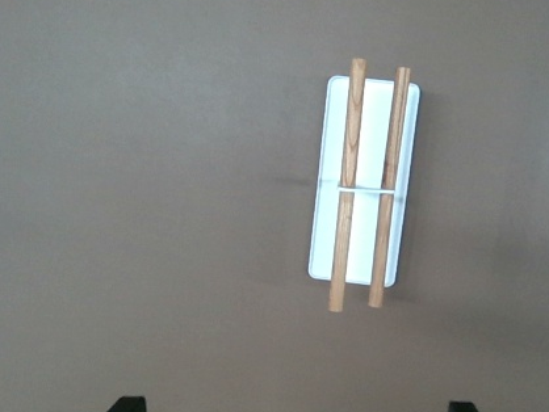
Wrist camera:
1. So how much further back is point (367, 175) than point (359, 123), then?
Roughly 12 cm.
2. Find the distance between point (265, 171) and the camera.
Roughly 62 cm.
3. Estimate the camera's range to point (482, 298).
Roughly 59 cm.
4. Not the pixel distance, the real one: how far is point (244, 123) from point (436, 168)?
Roughly 23 cm.
